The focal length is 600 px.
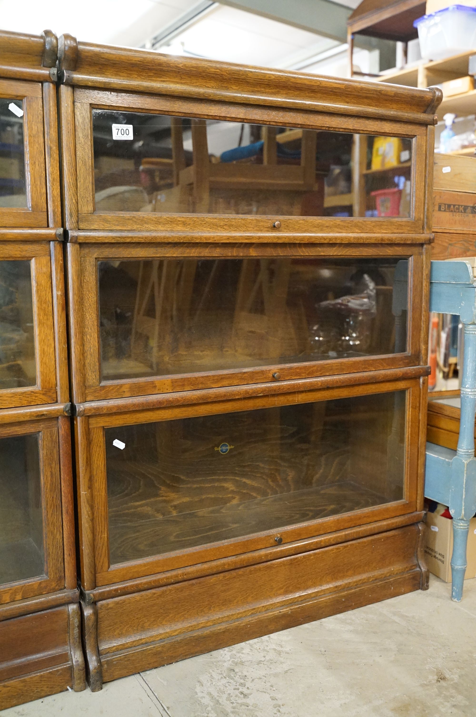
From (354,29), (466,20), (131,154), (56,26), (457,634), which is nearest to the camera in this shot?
(131,154)

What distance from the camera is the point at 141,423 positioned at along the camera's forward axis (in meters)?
1.61

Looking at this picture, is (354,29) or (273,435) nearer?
(273,435)

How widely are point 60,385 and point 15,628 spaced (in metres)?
0.61

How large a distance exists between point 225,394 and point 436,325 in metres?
2.94

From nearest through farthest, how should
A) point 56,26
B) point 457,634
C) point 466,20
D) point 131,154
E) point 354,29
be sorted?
point 131,154, point 457,634, point 466,20, point 354,29, point 56,26

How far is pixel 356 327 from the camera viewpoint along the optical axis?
2.03 metres

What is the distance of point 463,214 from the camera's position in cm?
219

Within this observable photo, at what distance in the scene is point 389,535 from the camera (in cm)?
202

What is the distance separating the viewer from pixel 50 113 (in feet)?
4.58

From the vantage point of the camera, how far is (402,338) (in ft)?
6.57

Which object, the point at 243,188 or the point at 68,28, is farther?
the point at 68,28

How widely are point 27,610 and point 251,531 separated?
66cm

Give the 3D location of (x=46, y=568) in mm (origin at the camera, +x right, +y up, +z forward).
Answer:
(-485, -529, 1524)

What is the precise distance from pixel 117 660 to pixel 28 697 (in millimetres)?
230

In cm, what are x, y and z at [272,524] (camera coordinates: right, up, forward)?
(11, -51, 186)

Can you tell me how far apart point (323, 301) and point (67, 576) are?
112cm

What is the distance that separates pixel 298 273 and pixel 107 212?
65 centimetres

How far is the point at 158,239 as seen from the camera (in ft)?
5.05

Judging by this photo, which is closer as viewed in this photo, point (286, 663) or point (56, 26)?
point (286, 663)

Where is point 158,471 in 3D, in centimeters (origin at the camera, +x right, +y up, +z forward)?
(-23, -33, 174)

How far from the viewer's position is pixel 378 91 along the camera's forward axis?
5.89ft

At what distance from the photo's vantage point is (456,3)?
10.6ft
